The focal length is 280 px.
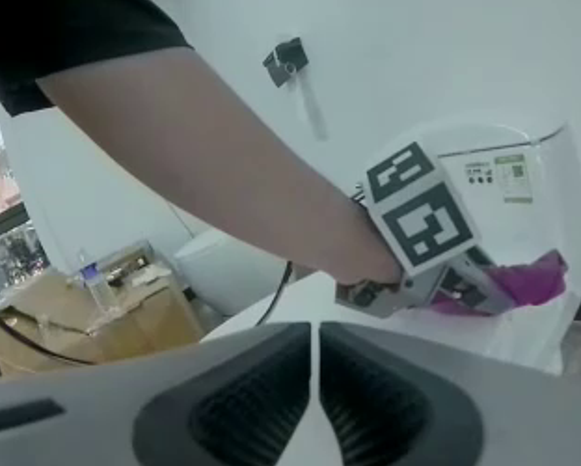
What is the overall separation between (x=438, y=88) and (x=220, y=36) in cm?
145.7

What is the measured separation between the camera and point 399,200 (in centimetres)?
19.2

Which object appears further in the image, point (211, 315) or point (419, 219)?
point (211, 315)

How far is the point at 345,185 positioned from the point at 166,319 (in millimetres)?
864

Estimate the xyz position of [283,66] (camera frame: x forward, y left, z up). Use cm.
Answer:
(97.4, 3.3, 64.7)

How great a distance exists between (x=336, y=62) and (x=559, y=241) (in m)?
0.87

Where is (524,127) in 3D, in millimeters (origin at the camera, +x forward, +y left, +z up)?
(292, -319, 133)

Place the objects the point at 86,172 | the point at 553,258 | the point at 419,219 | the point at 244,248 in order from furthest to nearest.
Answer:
the point at 86,172, the point at 244,248, the point at 553,258, the point at 419,219

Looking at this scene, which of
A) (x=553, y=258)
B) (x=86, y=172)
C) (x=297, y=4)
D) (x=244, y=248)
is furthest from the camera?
(x=86, y=172)

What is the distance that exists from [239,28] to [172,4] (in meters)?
1.03

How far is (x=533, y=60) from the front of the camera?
15.38 inches

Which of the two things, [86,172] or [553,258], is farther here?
[86,172]

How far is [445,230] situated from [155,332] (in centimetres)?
93.3

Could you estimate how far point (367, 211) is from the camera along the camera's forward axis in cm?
22.2

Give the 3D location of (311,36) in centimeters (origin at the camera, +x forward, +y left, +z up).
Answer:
(88.5, -7.2, 72.8)

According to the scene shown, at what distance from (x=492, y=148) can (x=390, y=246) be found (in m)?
0.27

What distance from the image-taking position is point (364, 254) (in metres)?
0.22

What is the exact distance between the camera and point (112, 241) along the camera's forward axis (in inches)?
69.09

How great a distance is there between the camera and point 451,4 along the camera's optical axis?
0.46 m

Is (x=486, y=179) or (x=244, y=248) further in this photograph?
(x=244, y=248)

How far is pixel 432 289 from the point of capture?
0.724 feet

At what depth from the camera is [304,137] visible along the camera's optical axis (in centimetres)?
126.6

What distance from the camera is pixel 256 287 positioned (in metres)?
1.50
